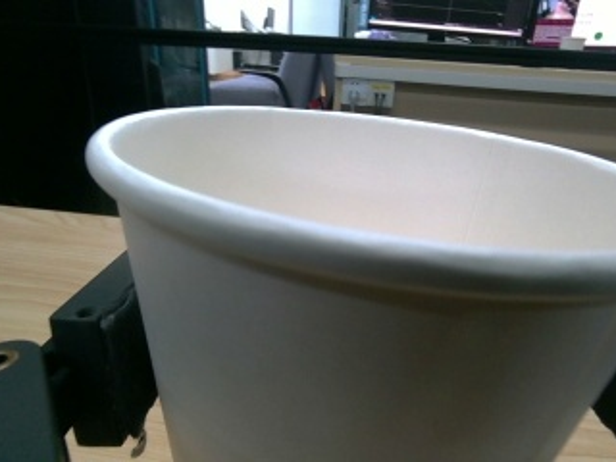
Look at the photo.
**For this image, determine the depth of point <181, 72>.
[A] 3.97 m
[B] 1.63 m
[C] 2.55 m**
[B] 1.63 m

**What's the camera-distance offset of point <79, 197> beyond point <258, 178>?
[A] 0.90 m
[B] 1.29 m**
[B] 1.29 m

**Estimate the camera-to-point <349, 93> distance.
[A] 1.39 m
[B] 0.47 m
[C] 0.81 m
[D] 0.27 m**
[A] 1.39 m

